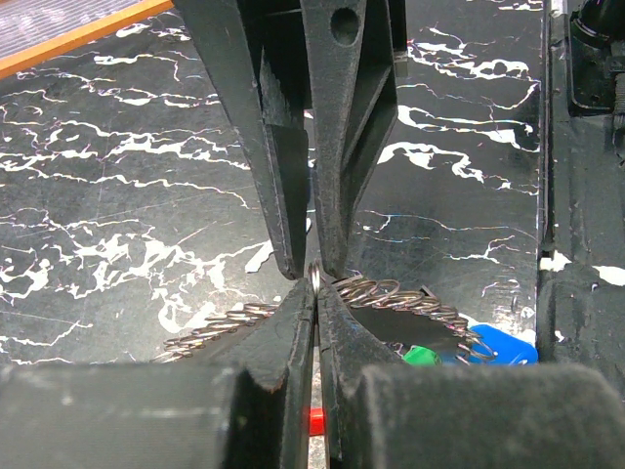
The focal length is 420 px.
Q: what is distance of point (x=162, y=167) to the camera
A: 33.4 centimetres
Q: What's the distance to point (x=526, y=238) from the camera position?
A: 25.2 centimetres
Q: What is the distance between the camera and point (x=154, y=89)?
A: 39.3 centimetres
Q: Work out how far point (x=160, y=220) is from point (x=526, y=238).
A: 24.5 centimetres
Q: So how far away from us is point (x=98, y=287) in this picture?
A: 28.1 centimetres
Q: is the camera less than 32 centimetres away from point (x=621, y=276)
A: yep
